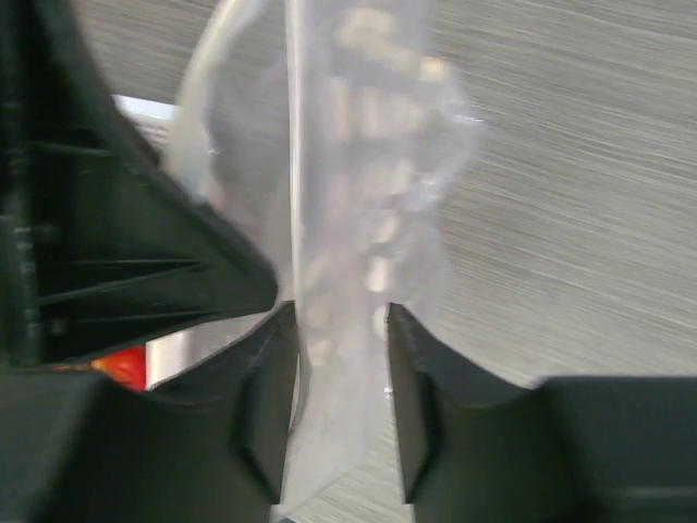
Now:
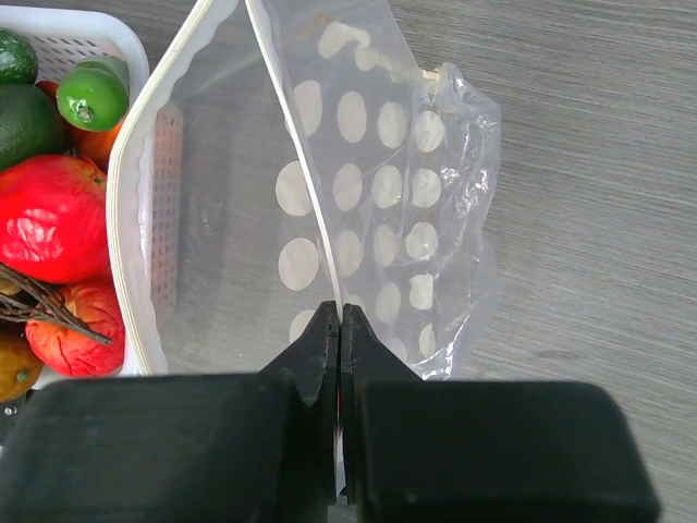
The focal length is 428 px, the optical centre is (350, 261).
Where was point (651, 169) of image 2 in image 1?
[646, 287]
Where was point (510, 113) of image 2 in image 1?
[521, 225]
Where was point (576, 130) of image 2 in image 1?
[580, 245]
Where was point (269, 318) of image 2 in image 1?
hidden
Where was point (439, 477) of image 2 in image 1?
on the gripper
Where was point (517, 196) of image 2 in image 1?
[525, 299]
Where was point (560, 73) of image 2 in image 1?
[566, 195]
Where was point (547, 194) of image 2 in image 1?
[552, 300]
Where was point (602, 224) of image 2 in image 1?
[603, 333]
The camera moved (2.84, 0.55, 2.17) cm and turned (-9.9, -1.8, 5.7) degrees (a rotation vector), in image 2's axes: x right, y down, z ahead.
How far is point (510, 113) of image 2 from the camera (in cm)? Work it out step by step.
In image 1: (521, 225)
Lens distortion: small
With the camera's turn undone = (521, 225) rotated by (9.9, 1.8, -5.7) degrees = (535, 129)
Parallax in x = 535 - 510 = 25 px
Pixels from centre = 535 - 350 = 185 px
Depth = (focal length · move right - pixels from centre · move ahead) / parallax = (428 · 2.84 - 185 · 2.17) / 25 = (1215.52 - 401.45) / 25 = 814.07 / 25 = 32.6 cm
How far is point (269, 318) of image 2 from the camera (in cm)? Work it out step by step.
In image 1: hidden, so can't triangulate
Depth ≈ 39.1 cm
